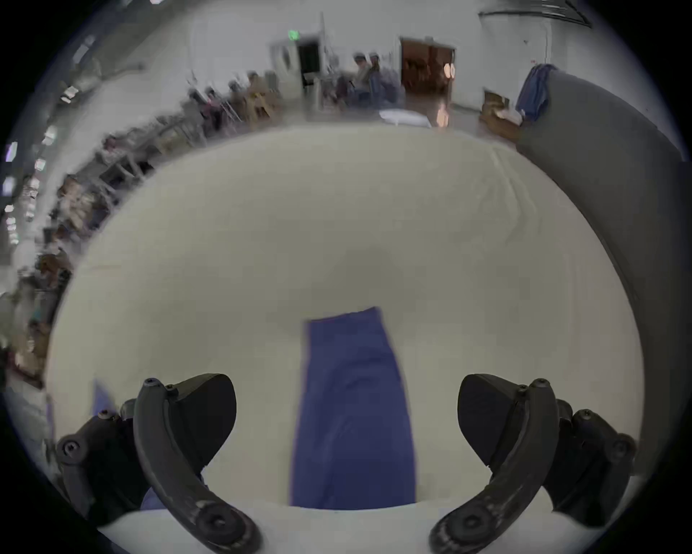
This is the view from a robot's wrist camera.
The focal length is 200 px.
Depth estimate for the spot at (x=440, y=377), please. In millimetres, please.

185mm

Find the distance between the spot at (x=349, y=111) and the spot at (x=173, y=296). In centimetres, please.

387cm

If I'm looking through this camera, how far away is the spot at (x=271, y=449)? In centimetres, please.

15cm

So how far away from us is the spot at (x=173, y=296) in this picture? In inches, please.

10in

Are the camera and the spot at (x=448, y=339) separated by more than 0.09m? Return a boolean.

true

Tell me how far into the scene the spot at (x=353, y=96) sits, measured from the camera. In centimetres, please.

289cm

